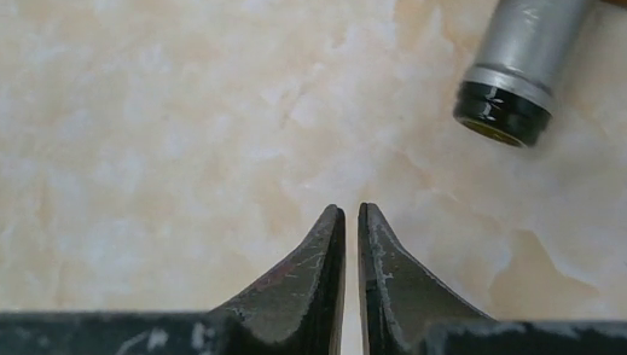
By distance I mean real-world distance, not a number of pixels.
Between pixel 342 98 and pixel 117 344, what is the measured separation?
17.6 centimetres

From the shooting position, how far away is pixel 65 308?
23.1cm

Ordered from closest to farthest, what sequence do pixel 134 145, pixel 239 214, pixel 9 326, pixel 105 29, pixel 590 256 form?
pixel 9 326 → pixel 590 256 → pixel 239 214 → pixel 134 145 → pixel 105 29

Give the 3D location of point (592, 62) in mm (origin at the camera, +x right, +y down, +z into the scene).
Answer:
(98, -40, 172)

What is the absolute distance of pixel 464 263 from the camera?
17.6 cm

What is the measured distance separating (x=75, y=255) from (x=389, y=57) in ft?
0.51

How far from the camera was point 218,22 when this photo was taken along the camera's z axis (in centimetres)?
23.4

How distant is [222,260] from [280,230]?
0.086 feet

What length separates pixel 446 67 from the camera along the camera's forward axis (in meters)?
0.19

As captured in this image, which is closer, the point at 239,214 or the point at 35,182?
the point at 239,214

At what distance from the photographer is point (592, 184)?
165 millimetres

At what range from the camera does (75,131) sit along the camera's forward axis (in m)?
0.25

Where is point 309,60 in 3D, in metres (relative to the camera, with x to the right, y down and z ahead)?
(-0.001, -0.048, 0.213)

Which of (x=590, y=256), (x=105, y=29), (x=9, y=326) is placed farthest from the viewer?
(x=105, y=29)

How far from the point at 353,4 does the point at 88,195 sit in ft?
0.46

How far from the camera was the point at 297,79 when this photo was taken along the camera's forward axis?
0.21 meters

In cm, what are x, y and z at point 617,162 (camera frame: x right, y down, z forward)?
(10.1, -0.5, 16.3)

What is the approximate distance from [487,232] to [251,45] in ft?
0.41

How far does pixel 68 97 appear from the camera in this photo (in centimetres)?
25.6

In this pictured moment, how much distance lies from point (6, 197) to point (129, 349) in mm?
257

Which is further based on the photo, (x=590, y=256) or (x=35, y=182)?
(x=35, y=182)

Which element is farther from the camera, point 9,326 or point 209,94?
point 209,94

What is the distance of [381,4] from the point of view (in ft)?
0.68
